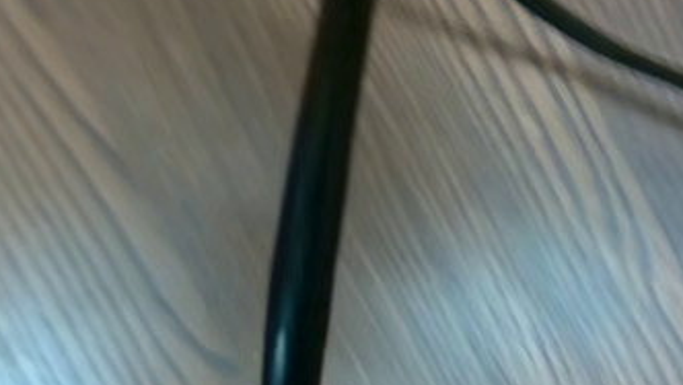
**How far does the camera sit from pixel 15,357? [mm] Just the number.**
255

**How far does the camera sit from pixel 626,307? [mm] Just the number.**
253

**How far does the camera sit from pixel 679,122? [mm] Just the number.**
253

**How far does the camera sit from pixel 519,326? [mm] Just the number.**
253

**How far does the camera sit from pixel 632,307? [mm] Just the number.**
253

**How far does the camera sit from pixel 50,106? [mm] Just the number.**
253

